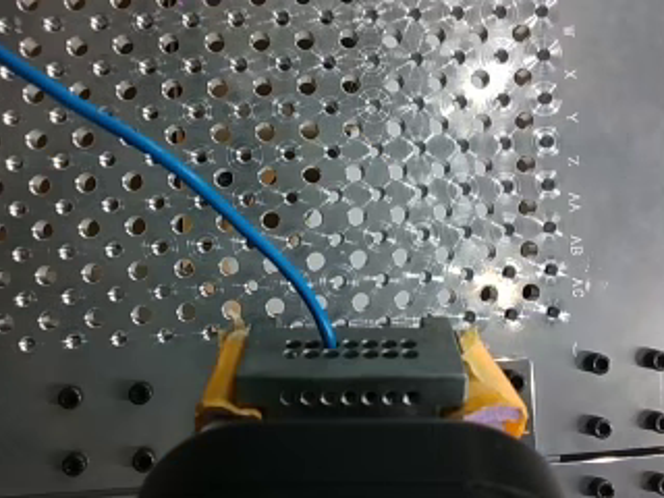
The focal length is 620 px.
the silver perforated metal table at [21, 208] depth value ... 283 millimetres
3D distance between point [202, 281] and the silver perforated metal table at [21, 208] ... 86 millimetres
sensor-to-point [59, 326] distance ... 280 millimetres
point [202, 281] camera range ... 284 millimetres
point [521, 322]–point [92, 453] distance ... 206 millimetres
